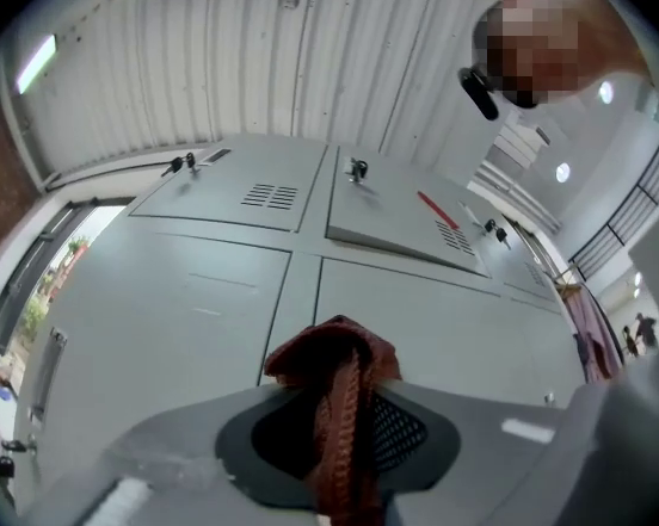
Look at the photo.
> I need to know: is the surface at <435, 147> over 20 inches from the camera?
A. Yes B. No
A
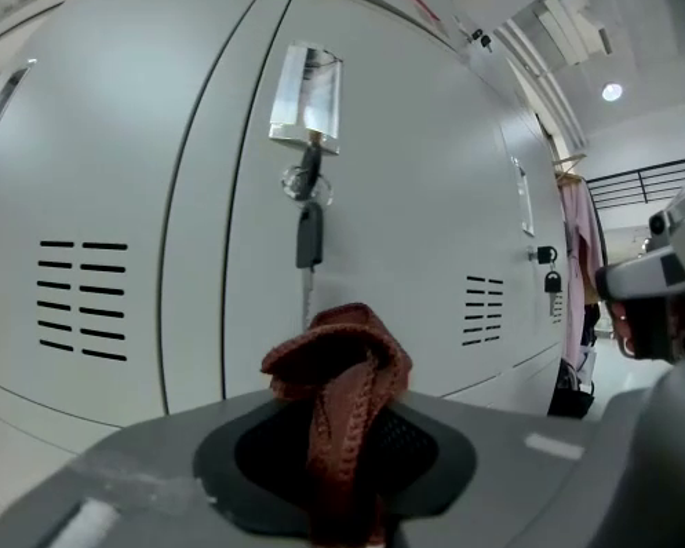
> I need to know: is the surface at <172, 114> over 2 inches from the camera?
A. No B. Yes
B
